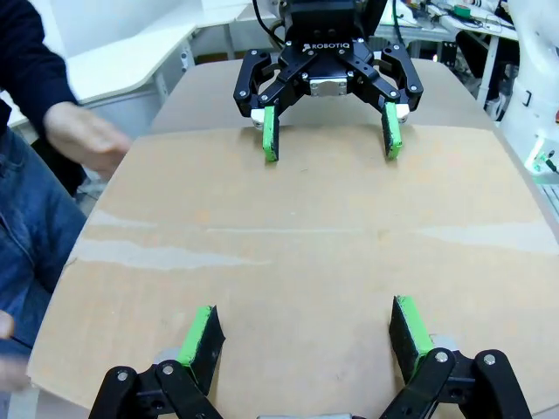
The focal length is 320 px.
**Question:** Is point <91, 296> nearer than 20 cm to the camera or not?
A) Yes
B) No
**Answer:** A)

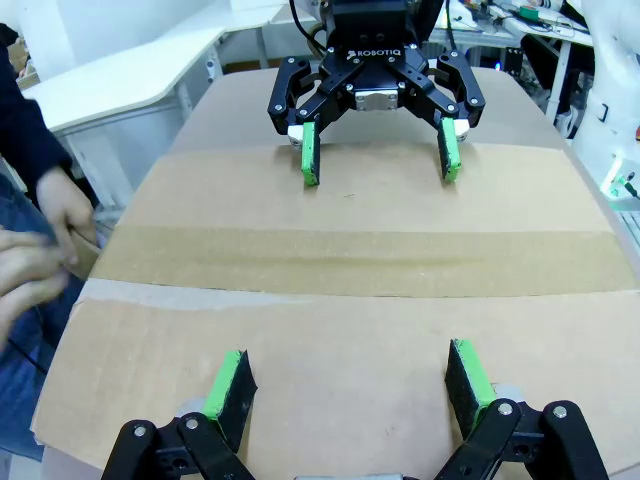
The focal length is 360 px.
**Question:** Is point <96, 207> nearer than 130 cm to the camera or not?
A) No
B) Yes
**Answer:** A)

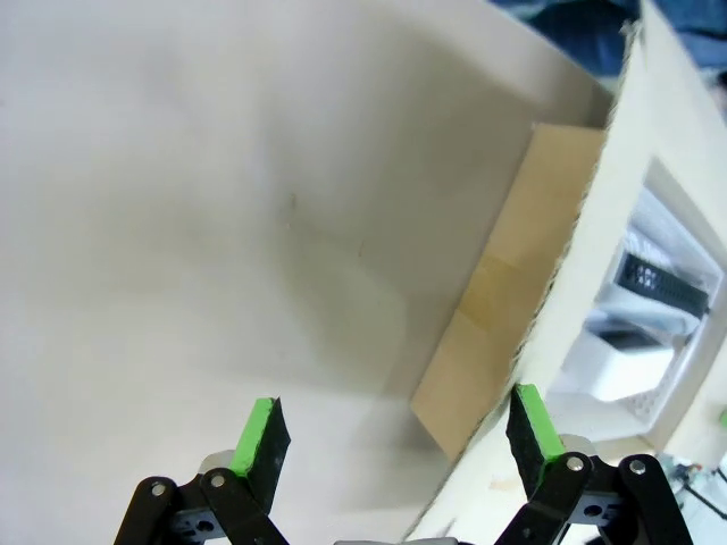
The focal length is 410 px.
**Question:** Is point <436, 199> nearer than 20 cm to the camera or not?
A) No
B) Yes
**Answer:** A)

